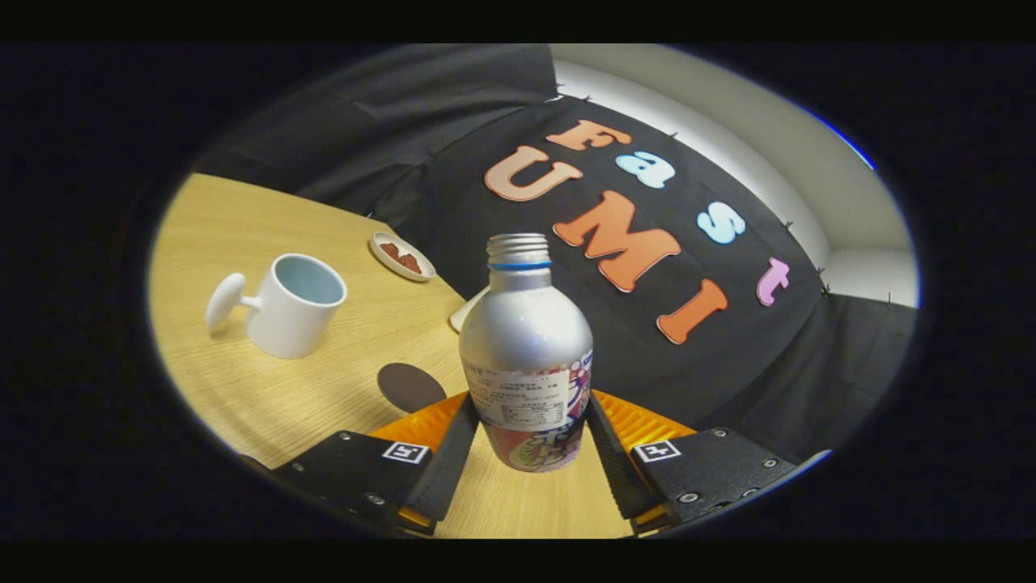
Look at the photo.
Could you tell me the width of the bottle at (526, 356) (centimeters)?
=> roughly 5.8cm
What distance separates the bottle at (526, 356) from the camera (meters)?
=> roughly 0.100m
